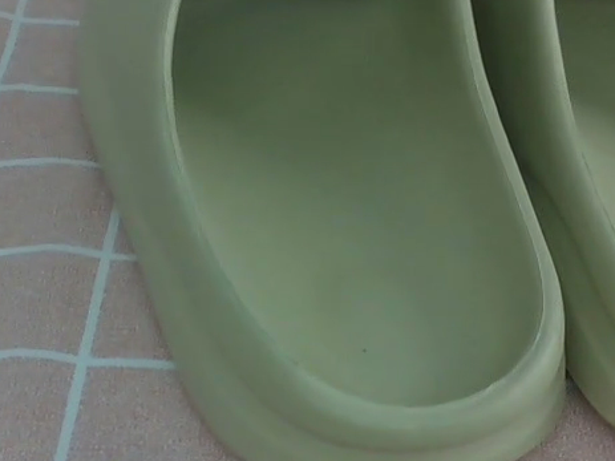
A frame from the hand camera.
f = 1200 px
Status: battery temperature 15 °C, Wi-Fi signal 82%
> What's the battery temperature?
The battery temperature is 15 °C.
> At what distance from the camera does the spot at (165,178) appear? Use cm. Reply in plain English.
The camera is separated from the spot at (165,178) by 29.0cm.
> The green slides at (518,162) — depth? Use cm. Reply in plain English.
In camera coordinates, the green slides at (518,162) has a depth of 31.1cm.
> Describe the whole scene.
Two green slip-on shoes sit side by side, with one filling most of the view and the other cut off at the right edge. Under them is a pinkish-beige, fabric-like surface with pale, slightly wavy grid lines.
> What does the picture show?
It shows a close-up of a pair of green slip-on shoes on a pinkish-beige surface with pale grid lines.
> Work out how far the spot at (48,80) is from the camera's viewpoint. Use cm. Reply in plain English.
From the viewpoint of this photo, the spot at (48,80) is 38.7cm away.
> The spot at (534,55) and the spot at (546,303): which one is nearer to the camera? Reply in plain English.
Between the spot at (534,55) and the spot at (546,303), the one more in the foreground is the spot at (546,303).
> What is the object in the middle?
It is a green slip-on shoe.
